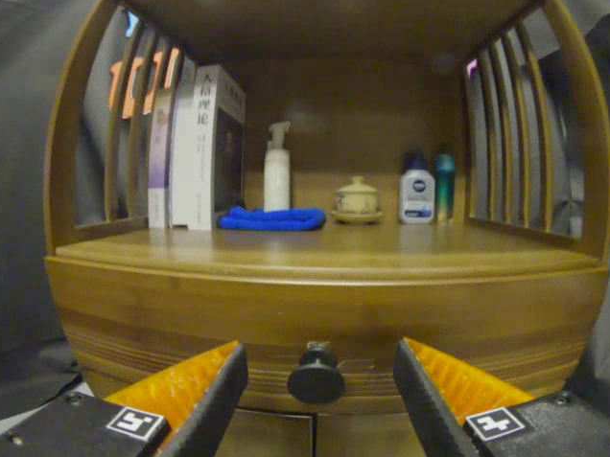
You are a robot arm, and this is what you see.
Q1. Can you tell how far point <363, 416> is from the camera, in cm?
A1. 21.3 cm

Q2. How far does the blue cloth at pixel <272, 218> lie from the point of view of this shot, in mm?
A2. 415 mm

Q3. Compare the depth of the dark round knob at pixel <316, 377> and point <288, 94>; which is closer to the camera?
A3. The dark round knob at pixel <316, 377>

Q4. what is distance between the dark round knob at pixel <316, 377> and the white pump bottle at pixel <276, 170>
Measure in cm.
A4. 40.4 cm

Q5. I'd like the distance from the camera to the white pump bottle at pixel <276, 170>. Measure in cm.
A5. 50.6 cm

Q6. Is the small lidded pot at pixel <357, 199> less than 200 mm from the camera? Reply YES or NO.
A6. NO

